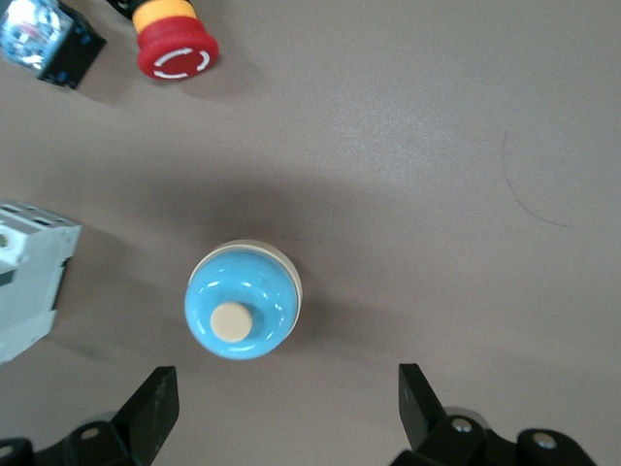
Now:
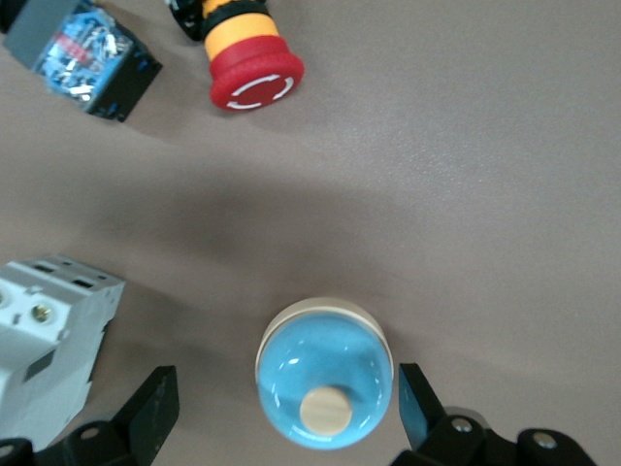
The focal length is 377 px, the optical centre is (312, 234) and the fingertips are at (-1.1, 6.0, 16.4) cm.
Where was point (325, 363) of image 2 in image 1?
[236, 285]
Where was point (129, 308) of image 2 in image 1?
[86, 248]
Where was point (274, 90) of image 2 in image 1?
[194, 63]
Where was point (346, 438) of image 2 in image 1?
[249, 347]
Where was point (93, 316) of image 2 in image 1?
[51, 249]
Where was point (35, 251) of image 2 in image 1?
[4, 198]
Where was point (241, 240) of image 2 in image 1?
[177, 191]
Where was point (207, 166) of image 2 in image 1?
[146, 127]
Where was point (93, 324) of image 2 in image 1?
[52, 257]
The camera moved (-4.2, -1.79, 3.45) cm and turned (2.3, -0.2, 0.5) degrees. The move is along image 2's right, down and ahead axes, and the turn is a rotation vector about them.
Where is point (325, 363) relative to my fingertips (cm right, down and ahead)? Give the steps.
Same point in image 1: (236, 285)
Lens distortion: small
Corrected for the turn = (236, 285) rotated by (-2.3, 0.2, -0.5) degrees = (237, 301)
Shift in x = 237 − 325 = -88 px
Pixels from centre = 237 − 312 = -75 px
Depth = (focal length × move right − pixels from centre × move ahead) ÷ shift = (377 × (-4.2) − (-75) × 3.45) ÷ (-88) = (-1583.4 − (-258.75)) ÷ (-88) = -1324.65 ÷ (-88) = 15.1 cm
Right of the camera = (x − centre x) × depth ÷ focal length = (325 − 312) × 15.1 ÷ 377 = 0.5 cm
Down from the camera = (y − centre y) × depth ÷ focal length = (363 − 234) × 15.1 ÷ 377 = 5.2 cm
Offset = (right, down, depth) − fingertips = (0.5, 5.2, 15.1) − (-1.1, 6.0, 16.4) = (1.6, -0.8, -1.3) cm
Between the fingers? yes
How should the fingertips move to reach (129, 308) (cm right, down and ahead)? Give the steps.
Same point in image 1: (86, 248)
Lens distortion: small
Corrected for the turn = (86, 248) rotated by (-2.3, 0.2, -0.5) degrees = (87, 265)
Shift in y = 265 − 308 = -43 px
Pixels from centre = 265 − 234 = 31 px
Depth = (focal length × move down − pixels from centre × move ahead) ÷ shift = (377 × (-1.79) − 31 × 3.45) ÷ (-43) = (-674.83 − 106.95) ÷ (-43) = -781.78 ÷ (-43) = 18.2 cm
Right of the camera = (x − centre x) × depth ÷ focal length = (129 − 312) × 18.2 ÷ 377 = -8.8 cm
Down from the camera = (y − centre y) × depth ÷ focal length = (308 − 234) × 18.2 ÷ 377 = 3.6 cm
Offset = (right, down, depth) − fingertips = (-8.8, 3.6, 18.2) − (-1.1, 6.0, 16.4) = (-7.7, -2.4, 1.8) cm
Between the fingers? no
